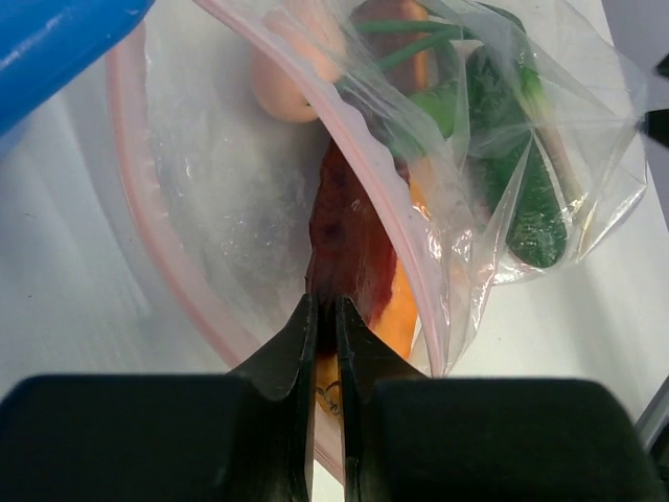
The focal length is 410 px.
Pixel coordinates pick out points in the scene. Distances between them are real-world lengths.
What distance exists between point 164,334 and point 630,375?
45.1 cm

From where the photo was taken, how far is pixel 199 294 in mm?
193

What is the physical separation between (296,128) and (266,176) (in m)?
0.035

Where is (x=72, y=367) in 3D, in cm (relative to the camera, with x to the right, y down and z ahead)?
(-10.8, 4.6, 16.5)

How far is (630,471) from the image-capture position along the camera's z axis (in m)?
0.029

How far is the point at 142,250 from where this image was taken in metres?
0.184

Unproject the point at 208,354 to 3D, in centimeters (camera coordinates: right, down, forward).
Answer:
(-6.1, 4.7, 19.4)

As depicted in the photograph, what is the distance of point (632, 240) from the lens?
17.62 inches

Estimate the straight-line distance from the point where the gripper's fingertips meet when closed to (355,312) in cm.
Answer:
2.7

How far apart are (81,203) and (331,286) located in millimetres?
117

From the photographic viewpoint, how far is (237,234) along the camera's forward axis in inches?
8.13

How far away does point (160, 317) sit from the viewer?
185 millimetres

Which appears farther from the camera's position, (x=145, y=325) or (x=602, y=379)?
(x=602, y=379)

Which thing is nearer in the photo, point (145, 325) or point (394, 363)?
point (394, 363)

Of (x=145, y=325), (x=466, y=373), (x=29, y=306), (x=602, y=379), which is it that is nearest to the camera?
(x=29, y=306)

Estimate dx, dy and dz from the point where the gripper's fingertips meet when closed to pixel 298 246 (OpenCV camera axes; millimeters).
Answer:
(-19, -24, 74)

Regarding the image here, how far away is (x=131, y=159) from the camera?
0.183 meters

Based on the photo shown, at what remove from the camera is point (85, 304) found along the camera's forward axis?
17.0 cm

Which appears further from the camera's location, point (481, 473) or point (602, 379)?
point (602, 379)

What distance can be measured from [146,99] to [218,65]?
44 mm

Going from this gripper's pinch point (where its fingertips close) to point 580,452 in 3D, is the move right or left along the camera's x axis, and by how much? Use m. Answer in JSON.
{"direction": "right", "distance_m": 0.020}

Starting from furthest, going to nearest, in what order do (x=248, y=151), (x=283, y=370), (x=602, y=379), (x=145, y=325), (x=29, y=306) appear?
(x=602, y=379), (x=248, y=151), (x=145, y=325), (x=29, y=306), (x=283, y=370)

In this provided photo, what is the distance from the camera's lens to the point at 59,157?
17.0 cm

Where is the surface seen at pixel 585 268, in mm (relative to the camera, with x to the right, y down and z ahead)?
(239, 13, 386)

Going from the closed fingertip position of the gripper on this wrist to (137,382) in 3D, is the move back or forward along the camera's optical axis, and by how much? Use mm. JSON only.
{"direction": "back", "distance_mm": 116}

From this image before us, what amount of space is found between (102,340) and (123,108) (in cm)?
10.4

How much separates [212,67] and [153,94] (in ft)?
0.117
